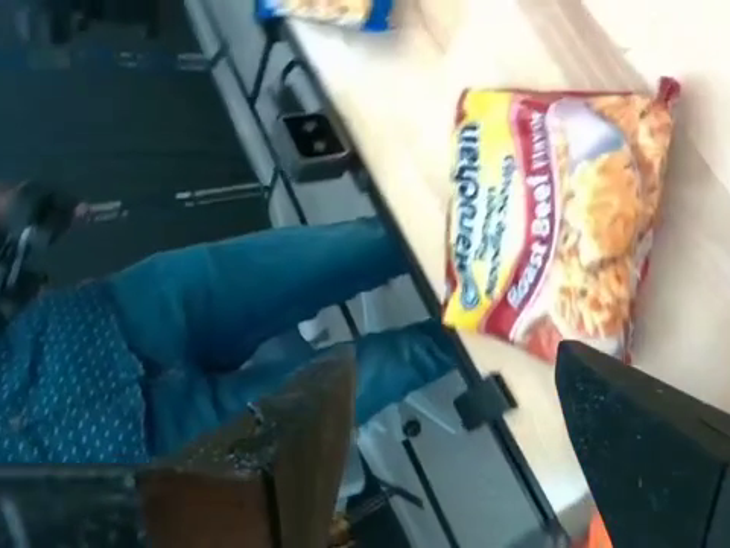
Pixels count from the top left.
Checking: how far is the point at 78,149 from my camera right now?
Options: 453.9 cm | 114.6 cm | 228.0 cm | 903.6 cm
228.0 cm
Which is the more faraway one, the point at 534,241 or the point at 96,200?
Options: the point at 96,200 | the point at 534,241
the point at 96,200
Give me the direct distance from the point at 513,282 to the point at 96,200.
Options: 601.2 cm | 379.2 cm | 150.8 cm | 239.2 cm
239.2 cm
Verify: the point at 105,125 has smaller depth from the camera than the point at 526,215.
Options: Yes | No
No
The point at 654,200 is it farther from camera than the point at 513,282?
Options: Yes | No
No
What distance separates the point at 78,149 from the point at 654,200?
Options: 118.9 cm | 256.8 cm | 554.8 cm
256.8 cm
